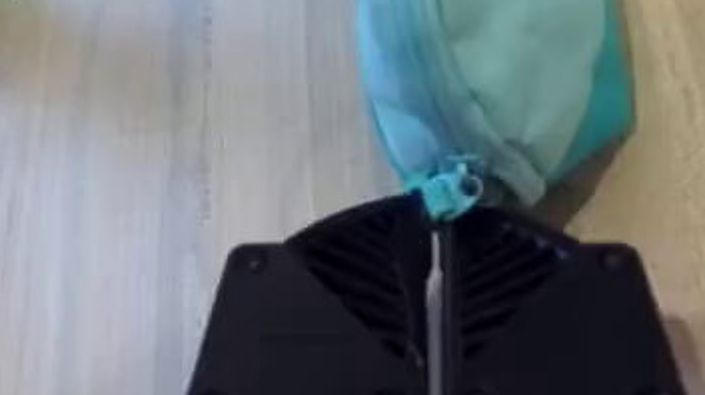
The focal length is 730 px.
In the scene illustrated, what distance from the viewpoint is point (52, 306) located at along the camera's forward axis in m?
0.309

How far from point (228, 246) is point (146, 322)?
4.2cm

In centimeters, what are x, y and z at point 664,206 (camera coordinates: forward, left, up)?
(21.3, -9.4, -0.3)

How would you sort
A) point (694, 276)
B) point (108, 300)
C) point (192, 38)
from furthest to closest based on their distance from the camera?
point (192, 38), point (108, 300), point (694, 276)

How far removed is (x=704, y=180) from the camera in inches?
8.27

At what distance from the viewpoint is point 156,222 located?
29.9cm

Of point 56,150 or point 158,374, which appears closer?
point 158,374

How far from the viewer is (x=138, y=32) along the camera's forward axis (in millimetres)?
336

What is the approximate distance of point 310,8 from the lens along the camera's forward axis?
0.971ft

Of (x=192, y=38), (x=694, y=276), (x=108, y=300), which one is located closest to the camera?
(x=694, y=276)

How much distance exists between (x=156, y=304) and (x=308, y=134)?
0.280ft

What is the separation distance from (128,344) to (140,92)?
10.7 cm

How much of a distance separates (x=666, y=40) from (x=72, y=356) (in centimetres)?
24.6

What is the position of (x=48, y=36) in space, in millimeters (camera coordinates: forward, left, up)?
(362, 144, 78)

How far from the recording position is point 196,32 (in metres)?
0.320

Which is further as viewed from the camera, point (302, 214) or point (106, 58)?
point (106, 58)

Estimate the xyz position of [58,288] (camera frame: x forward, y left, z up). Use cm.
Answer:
(31.0, 11.7, -3.6)

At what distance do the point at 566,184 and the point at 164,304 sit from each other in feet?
0.508

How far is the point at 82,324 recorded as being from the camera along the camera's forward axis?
0.300 meters

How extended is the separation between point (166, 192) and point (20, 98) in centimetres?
10.8

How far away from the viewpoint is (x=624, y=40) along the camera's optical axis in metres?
0.234

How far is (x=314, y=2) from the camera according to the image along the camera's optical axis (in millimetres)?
296
